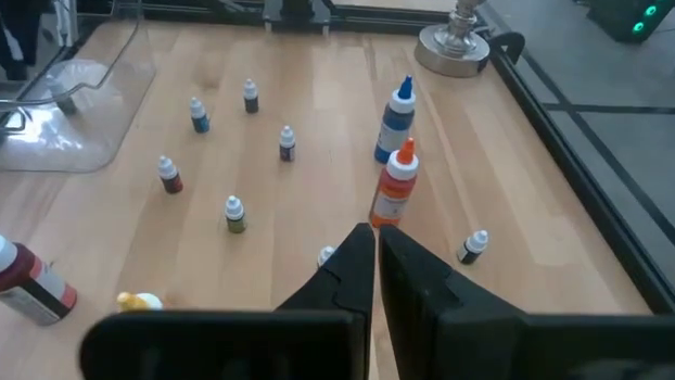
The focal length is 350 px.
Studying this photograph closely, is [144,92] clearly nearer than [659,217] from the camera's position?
Yes

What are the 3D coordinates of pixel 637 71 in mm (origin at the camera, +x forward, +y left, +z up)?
(2429, -2085, 825)

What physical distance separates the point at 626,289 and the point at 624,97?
246.8cm

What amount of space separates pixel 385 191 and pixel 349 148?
140mm

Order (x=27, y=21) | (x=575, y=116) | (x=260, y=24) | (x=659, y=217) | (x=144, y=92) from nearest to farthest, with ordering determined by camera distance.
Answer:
(x=27, y=21) < (x=144, y=92) < (x=260, y=24) < (x=659, y=217) < (x=575, y=116)

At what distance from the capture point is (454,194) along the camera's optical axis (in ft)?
1.420

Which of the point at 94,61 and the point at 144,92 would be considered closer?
the point at 144,92

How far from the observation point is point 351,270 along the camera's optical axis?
0.248ft

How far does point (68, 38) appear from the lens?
0.553m

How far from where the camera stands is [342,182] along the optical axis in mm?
430

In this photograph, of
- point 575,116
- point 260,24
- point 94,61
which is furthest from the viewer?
point 575,116

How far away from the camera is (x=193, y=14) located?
0.641 metres

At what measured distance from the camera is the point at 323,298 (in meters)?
0.064

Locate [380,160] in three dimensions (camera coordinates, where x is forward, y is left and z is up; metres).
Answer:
(0.454, -0.055, 0.038)

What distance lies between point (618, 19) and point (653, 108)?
40.30 inches

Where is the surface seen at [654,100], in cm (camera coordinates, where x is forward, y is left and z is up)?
(220.6, -200.1, 56.4)

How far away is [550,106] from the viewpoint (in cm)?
205.1

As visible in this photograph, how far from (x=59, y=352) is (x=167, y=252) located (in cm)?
11.1

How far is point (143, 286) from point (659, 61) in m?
3.523

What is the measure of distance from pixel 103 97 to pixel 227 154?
14.4 centimetres

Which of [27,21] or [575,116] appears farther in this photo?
[575,116]

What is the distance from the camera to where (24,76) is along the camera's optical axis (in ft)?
1.238

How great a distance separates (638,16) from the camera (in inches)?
101.18
